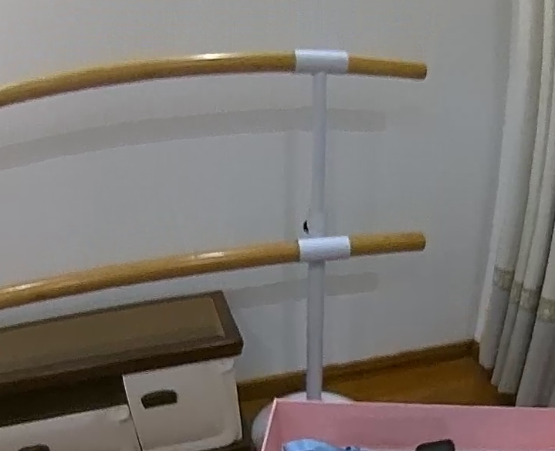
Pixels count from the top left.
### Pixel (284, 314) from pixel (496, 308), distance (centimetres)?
My estimate is 75 cm.

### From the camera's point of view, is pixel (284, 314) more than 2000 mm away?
nope

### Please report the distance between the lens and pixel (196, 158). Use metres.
About 1.36 m from the camera.

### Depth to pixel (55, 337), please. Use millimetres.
About 1207 mm.

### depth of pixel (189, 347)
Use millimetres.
1135 mm or so.

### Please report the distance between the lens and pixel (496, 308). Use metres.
I'd estimate 1.56 m.

